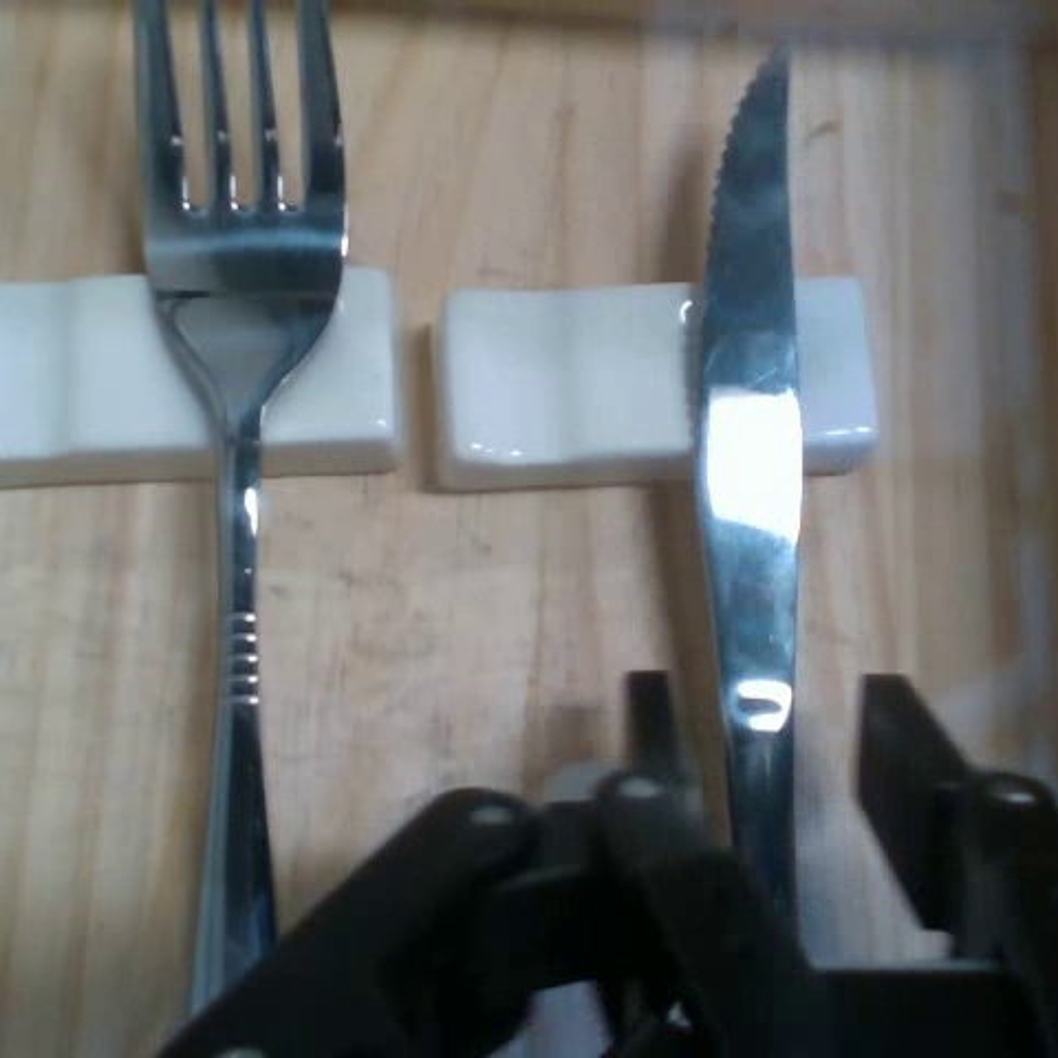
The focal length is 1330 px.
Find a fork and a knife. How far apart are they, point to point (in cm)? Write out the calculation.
Fork: at (245, 276), depth: about 22.0 cm
Knife: at (743, 353), depth: about 23.0 cm
Offset in the image plane: about 8.4 cm
Depth offset = 23.0 - 22.0 = 1.0 cm
Straight-line distance = sqrt(offset in the image plane^2 + depth offset^2) = sqrt(8.4^2 + 1.0^2) = 8.5 cm
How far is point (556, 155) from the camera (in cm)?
25.6
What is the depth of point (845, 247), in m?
0.255
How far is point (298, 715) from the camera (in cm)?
22.6
